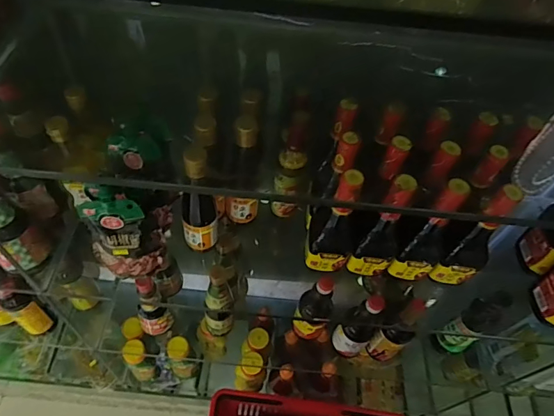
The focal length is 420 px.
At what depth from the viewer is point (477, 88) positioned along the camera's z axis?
713mm

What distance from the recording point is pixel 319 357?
1146 millimetres

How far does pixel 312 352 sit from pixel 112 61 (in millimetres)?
870

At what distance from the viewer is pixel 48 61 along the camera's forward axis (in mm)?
585

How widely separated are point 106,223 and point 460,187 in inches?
18.65

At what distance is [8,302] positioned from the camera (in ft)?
2.541

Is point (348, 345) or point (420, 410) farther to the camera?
point (420, 410)

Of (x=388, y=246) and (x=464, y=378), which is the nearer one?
(x=388, y=246)

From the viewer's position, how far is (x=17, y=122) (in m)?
0.628

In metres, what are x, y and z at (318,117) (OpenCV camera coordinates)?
(0.070, -0.156, 0.727)

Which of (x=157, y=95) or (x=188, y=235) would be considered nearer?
(x=188, y=235)

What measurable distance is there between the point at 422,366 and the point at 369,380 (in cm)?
17.7

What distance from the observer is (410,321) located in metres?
0.828

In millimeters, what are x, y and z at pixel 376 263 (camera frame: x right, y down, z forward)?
(158, 88, 674)

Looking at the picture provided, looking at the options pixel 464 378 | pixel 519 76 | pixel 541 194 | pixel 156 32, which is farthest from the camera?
pixel 464 378

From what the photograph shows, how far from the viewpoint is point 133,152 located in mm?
614

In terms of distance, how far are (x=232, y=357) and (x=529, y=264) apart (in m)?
0.863

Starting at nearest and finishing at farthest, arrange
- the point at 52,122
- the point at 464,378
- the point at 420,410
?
the point at 52,122
the point at 464,378
the point at 420,410

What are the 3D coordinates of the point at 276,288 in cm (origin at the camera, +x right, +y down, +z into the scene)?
(-0.3, 27.1, 141.0)

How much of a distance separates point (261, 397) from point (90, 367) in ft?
1.944

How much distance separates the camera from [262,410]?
1080mm

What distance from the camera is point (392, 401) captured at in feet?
4.649

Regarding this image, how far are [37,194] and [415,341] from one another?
1.143 m
